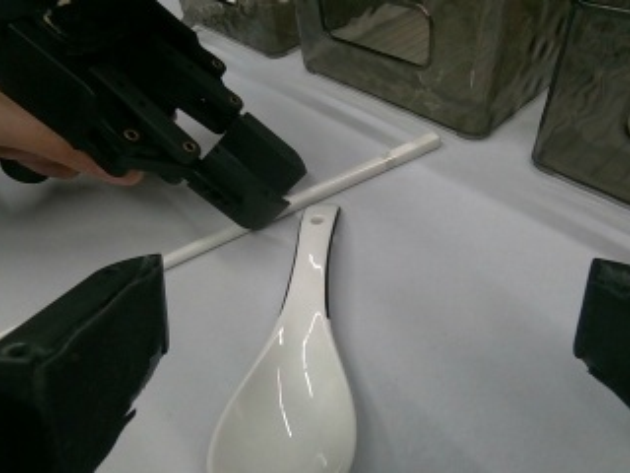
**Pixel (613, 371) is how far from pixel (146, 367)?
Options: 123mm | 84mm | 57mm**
84mm

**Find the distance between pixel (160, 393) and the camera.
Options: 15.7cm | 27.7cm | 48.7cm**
15.7cm

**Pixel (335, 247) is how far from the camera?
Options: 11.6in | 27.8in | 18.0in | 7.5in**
7.5in

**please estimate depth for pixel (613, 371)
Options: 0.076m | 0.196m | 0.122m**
0.076m

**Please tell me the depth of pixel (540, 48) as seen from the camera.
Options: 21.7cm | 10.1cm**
21.7cm

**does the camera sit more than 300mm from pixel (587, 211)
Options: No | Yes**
No

